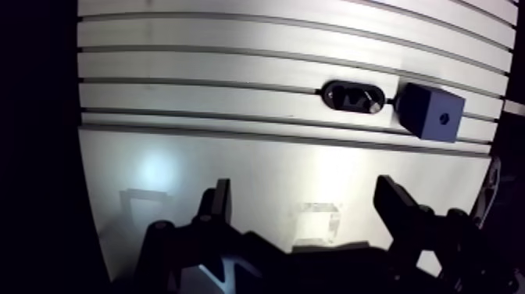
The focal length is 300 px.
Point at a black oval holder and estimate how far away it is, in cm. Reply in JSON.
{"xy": [354, 98], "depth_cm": 43.3}
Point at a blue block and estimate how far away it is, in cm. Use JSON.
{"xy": [426, 110], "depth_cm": 38.5}
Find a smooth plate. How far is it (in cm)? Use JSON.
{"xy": [258, 171], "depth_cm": 47.9}
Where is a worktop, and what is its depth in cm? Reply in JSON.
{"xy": [234, 48], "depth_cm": 41.4}
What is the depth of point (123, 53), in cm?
40.9
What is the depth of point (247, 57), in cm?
42.0
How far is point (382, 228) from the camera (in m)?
0.54
